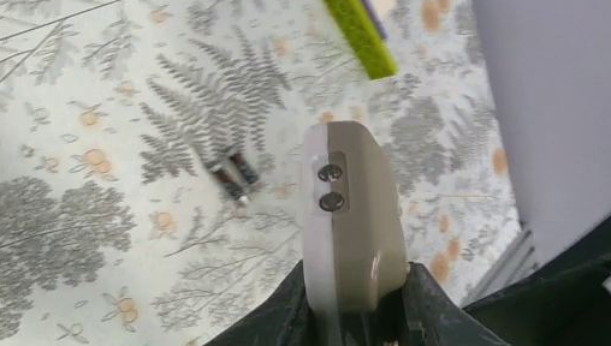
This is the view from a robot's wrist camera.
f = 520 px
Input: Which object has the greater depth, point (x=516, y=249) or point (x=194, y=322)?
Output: point (x=516, y=249)
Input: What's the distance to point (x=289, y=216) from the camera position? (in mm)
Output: 446 millimetres
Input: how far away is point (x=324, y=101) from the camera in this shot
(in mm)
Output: 483 millimetres
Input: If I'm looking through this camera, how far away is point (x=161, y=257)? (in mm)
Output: 365 millimetres
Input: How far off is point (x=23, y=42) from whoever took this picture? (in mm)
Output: 320 millimetres
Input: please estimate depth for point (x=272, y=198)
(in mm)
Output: 435 millimetres
